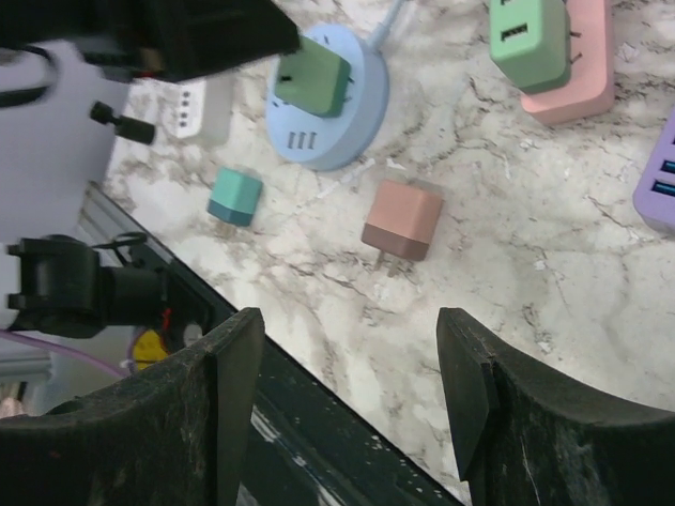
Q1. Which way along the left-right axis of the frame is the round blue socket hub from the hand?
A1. left

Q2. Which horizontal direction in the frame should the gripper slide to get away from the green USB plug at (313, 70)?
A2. right

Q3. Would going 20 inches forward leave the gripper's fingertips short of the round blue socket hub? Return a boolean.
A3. false

